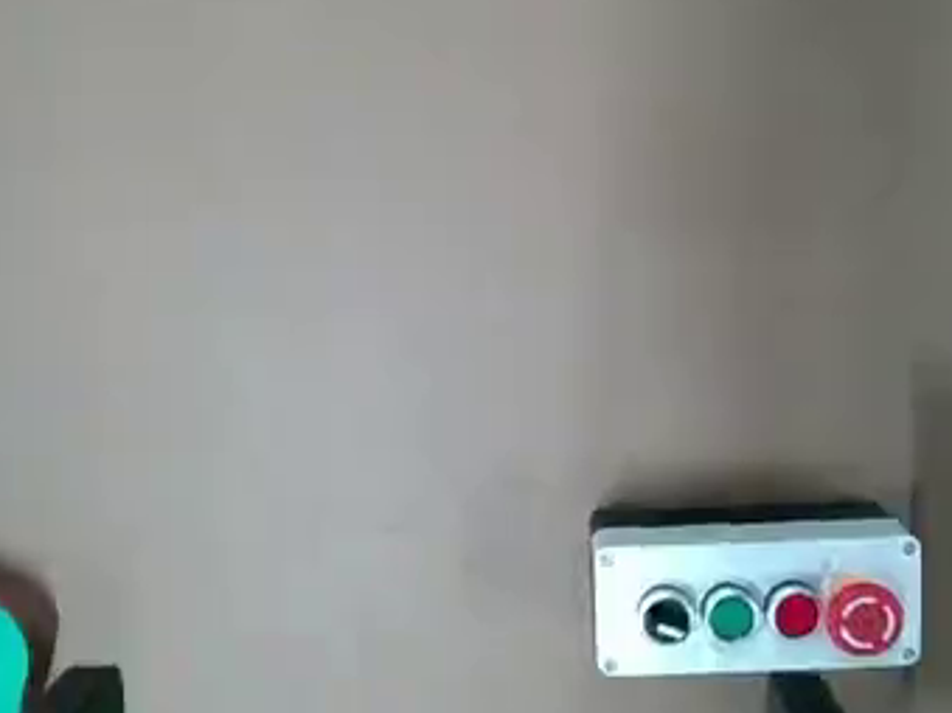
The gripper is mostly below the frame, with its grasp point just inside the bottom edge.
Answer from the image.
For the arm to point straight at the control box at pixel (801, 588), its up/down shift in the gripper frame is 13 centimetres down.
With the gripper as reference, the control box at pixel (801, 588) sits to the right.
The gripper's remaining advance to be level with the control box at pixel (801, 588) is 39 centimetres.
